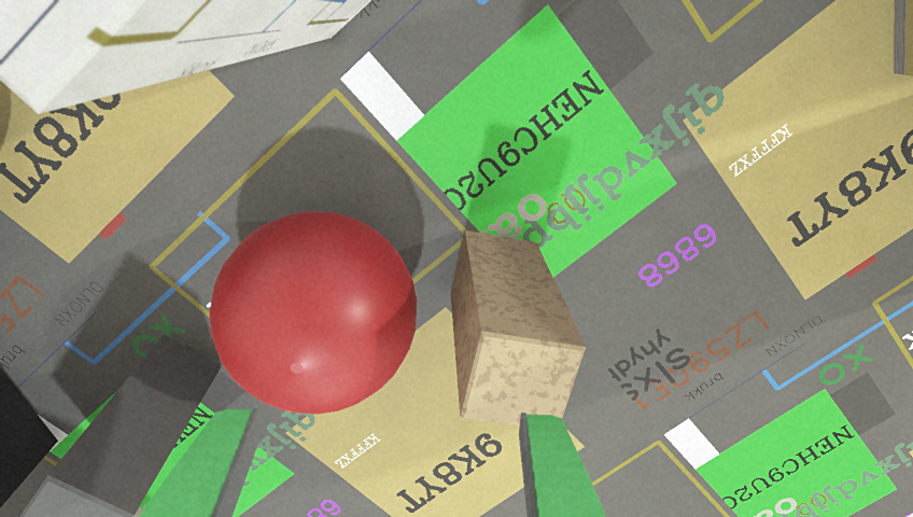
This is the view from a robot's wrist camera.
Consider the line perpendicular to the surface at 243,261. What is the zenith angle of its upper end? About 64 degrees
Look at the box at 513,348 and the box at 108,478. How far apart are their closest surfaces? About 0.09m
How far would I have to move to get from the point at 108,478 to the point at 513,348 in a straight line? About 0.11m
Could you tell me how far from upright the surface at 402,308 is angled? About 25 degrees
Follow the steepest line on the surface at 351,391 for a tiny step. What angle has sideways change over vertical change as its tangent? About 54 degrees
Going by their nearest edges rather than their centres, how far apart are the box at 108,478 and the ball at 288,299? About 0.03m
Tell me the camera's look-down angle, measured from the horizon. About 67 degrees
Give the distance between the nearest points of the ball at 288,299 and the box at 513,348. About 0.01m
